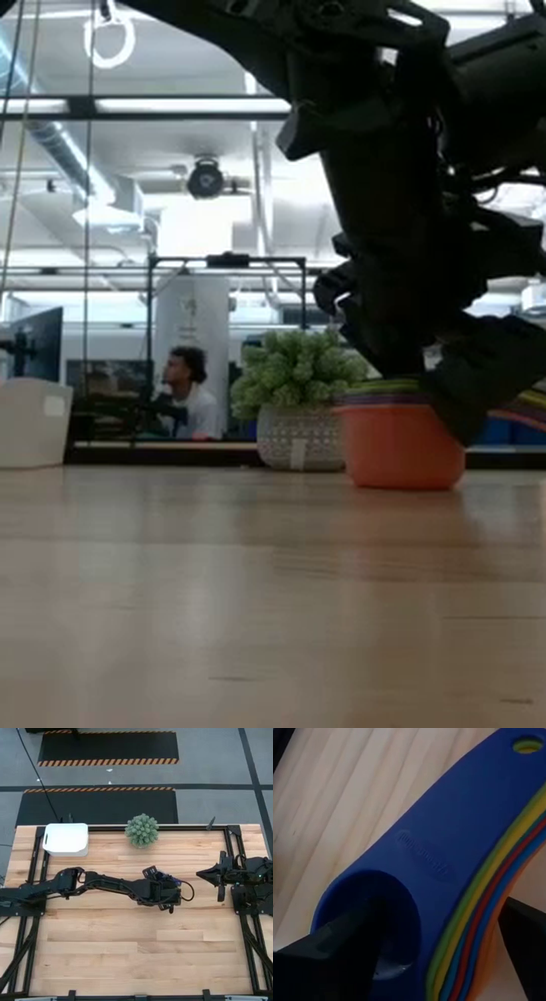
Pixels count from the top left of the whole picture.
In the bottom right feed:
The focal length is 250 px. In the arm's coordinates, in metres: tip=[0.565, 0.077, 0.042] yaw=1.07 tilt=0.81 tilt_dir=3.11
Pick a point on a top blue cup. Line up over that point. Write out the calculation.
Top blue cup: pixel (381, 910)
Going straight down, the gripper lands at: (446, 909)
Gap right in the image ≈ -0.018 m
Gap up in the image ≈ -0.003 m
Image right, in the arm's axes = (cos(yaw), sin(yaw)) = (cos(1.07), sin(1.07)) = (0.480, 0.877)
Image up, in the arm's axes = (-sin(yaw), cos(yaw)) = (-0.877, 0.480)
Move = gap right × image right + gap up × image up = -0.018 × (0.480, 0.877) + (-0.003) × (-0.877, 0.480) = (-0.006, -0.017) m
Goal = tip + move = (0.565, 0.077) + (-0.006, -0.017) = (0.559, 0.060) m
Distance to move = √((-0.006)² + (-0.017)²) = 0.018 m
Lined up already (within 0.02 m)? 0.018 < 0.02, so yes
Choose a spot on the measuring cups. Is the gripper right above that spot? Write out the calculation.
Measuring cups: pixel (484, 841)
Going straight down, the gripper lands at: (446, 909)
Gap right in the image ≈ 0.025 m
Gap up in the image ≈ 0.015 m
Image right, in the arm's axes = (cos(yaw), sin(yaw)) = (cos(1.07), sin(1.07)) = (0.480, 0.877)
Image up, in the arm's axes = (-sin(yaw), cos(yaw)) = (-0.877, 0.480)
Move = gap right × image right + gap up × image up = 0.025 × (0.480, 0.877) + 0.015 × (-0.877, 0.480) = (-0.001, 0.029) m
Goal = tip + move = (0.565, 0.077) + (-0.001, 0.029) = (0.564, 0.106) m
Distance to move = √((-0.001)² + 0.029²) = 0.029 m
Lined up (within 0.02 m)? 0.029 ≥ 0.02, so no
